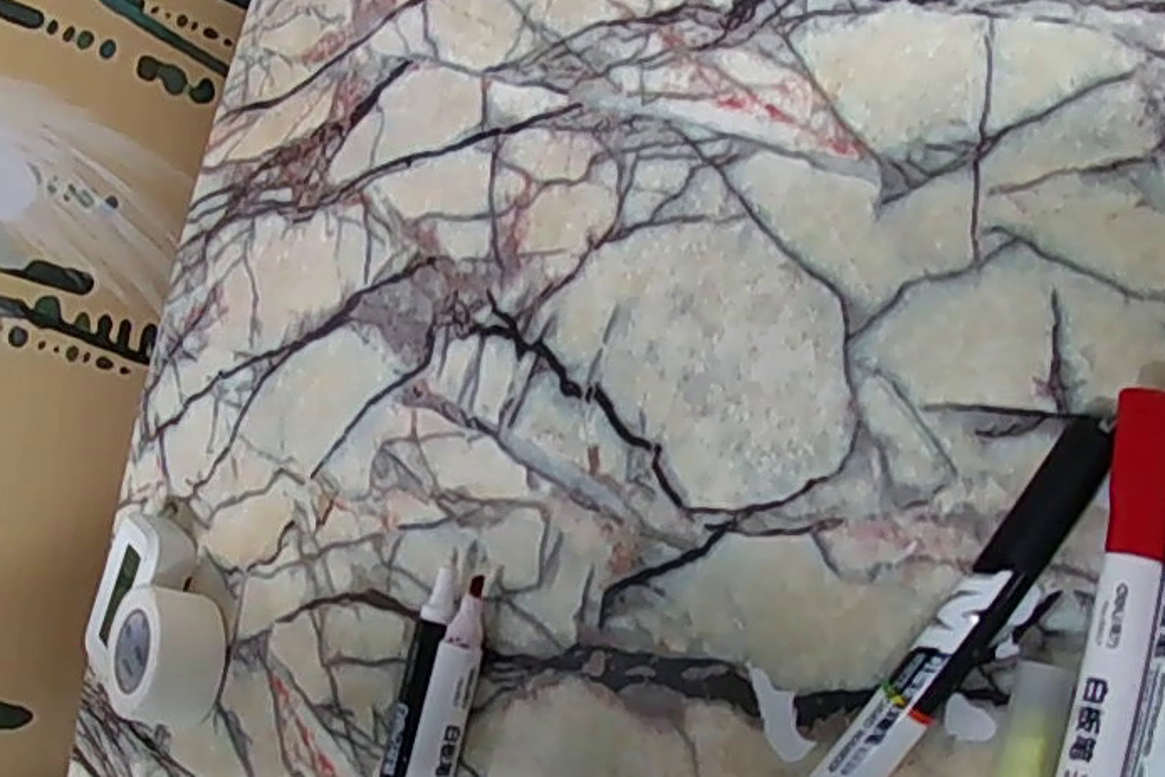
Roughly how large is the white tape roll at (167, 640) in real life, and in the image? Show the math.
Real span ≈ 6.6 cm
Edge pixels: (156, 725), (178, 590)
Apparent span = √((178 - 156)² + (725 - 590)²) = 137 px
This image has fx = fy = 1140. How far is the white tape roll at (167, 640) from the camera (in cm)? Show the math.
Distance from the camera = focal length × real span / apparent span = 1140 × 6.6 / 137 = 54.9 cm
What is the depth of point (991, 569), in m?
0.240
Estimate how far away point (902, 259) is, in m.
0.289
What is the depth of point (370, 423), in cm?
47.6
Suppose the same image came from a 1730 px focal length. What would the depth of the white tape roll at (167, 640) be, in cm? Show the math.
Distance from the camera = focal length × real span / apparent span = 1730 × 6.6 / 137 = 83.3 cm
